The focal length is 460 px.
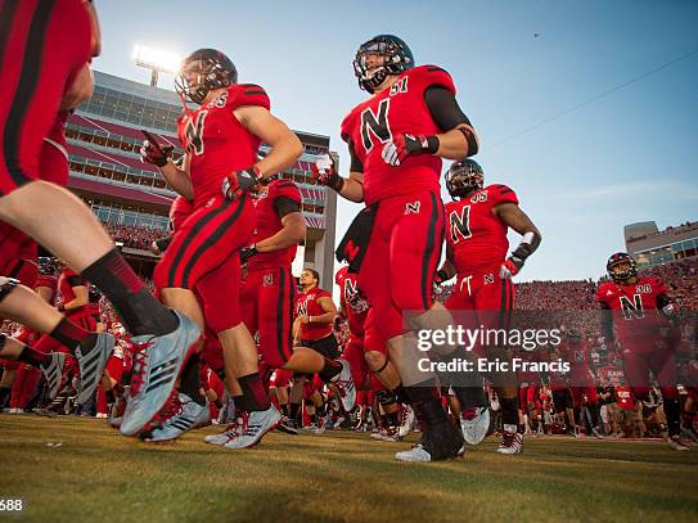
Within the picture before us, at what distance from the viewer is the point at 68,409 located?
970 cm

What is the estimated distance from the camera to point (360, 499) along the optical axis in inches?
50.8

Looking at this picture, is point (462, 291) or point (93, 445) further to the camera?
point (462, 291)

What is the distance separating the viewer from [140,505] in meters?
1.06

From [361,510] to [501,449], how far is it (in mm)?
2774

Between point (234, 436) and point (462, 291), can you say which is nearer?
point (234, 436)

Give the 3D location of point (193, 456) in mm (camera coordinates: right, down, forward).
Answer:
(-694, 870, 2008)

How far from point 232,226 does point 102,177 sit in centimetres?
4274

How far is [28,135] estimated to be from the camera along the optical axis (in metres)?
1.50

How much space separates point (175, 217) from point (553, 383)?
357 inches

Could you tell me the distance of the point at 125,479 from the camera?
1.32 m

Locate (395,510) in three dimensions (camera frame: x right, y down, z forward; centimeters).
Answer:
(12, 64, 118)

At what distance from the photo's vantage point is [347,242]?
10.3ft

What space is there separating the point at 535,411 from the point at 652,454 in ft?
26.2

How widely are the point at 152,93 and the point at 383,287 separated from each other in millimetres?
48812

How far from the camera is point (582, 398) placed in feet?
35.6

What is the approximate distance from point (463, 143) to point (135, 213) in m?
43.9

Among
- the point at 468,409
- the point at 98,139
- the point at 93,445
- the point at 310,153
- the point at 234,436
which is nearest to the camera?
the point at 93,445

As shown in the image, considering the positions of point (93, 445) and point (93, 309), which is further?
point (93, 309)

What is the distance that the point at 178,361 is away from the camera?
1.75 metres

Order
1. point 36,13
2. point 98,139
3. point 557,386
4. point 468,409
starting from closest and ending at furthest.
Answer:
point 36,13 → point 468,409 → point 557,386 → point 98,139

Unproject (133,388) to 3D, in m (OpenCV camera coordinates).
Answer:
(-0.84, 0.50, 1.75)

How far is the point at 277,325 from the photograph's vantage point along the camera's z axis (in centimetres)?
428
